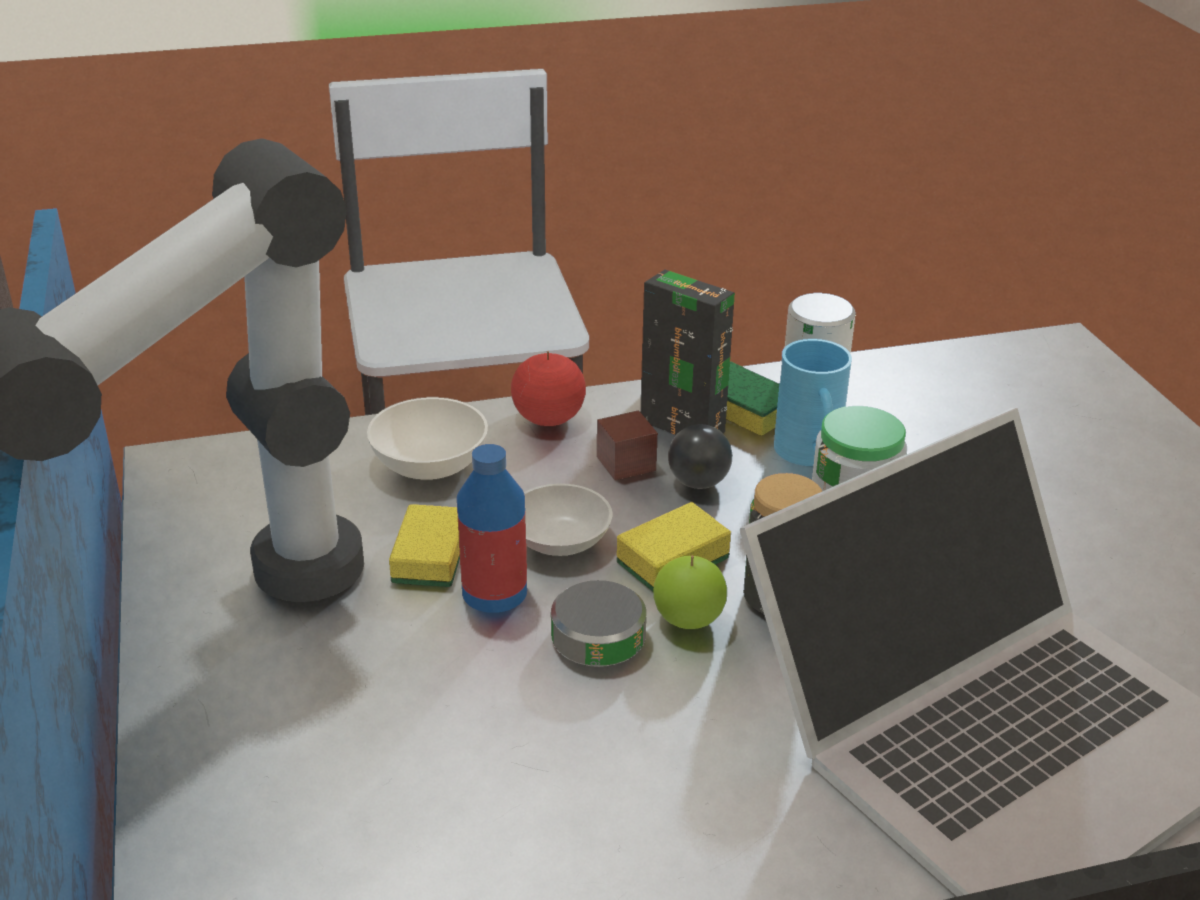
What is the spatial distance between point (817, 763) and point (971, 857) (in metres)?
0.14

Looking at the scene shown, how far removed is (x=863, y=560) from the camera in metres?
1.16

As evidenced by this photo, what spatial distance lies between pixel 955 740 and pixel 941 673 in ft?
0.24

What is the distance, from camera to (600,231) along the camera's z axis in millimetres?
4143

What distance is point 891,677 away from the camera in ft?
3.85

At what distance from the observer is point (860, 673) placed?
3.792 ft

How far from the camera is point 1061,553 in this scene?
1.37 m

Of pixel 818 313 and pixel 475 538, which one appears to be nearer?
pixel 475 538

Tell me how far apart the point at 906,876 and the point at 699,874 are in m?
0.15

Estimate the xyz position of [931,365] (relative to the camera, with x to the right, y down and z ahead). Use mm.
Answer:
(395, -101, 1676)

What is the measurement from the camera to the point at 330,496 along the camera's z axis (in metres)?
1.29

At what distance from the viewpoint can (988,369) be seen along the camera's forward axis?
5.477 feet

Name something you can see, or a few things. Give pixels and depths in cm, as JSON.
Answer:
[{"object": "laptop", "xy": [968, 671], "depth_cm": 121.4}, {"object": "can", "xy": [598, 623], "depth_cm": 122.7}]

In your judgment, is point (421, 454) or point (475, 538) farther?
point (421, 454)

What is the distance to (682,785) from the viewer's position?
3.668 ft

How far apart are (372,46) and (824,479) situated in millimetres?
4646

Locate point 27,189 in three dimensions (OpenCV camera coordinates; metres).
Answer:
(-1.776, -0.808, 4.360)

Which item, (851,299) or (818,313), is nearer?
(818,313)
